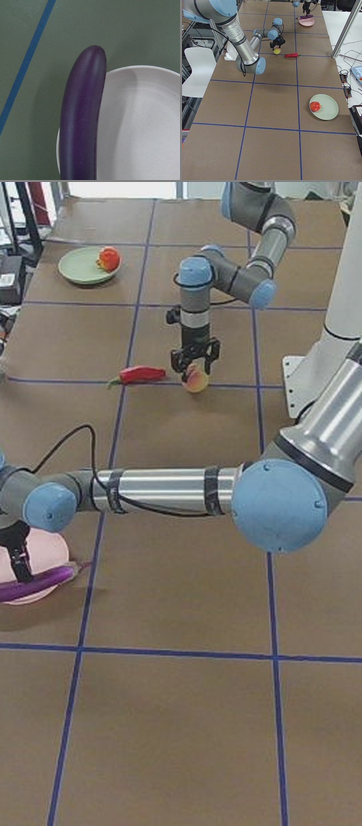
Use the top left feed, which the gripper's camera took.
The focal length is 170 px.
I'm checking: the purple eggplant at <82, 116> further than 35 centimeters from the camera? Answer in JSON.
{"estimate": false}

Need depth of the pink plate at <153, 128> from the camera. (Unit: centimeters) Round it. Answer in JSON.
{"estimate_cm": 22}

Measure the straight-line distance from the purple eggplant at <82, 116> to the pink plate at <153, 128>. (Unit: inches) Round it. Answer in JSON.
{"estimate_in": 4}

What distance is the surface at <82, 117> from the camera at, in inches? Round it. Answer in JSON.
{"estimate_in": 7}

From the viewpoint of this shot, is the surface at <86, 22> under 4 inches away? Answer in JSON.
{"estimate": false}

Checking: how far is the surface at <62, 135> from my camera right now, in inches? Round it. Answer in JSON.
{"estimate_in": 7}

